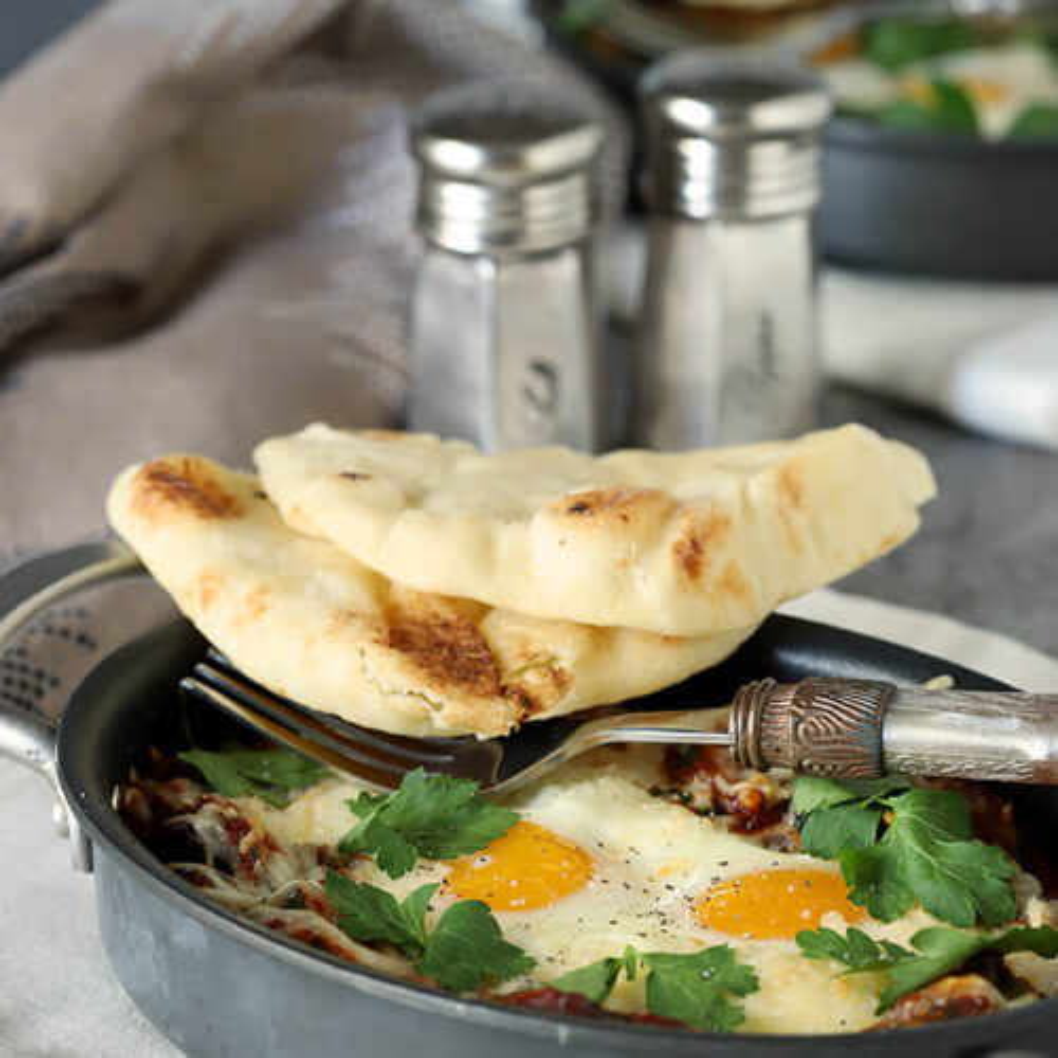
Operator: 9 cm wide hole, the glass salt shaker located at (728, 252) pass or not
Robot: yep
